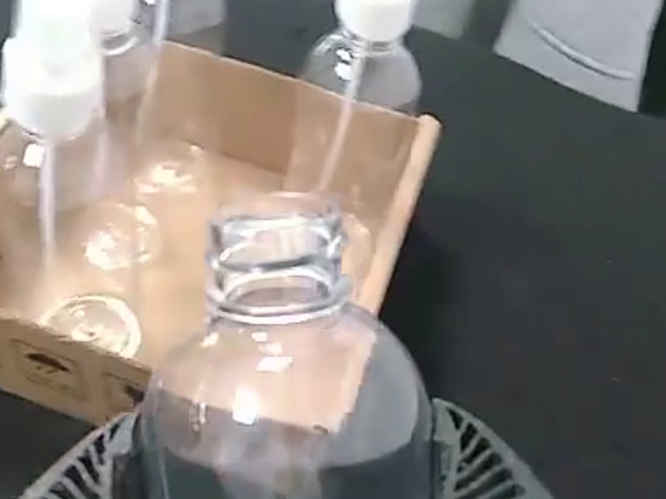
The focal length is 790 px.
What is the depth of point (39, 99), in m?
0.20
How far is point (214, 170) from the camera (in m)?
0.34
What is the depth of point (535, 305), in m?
0.31
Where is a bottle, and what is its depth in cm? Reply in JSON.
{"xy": [283, 427], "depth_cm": 10.6}
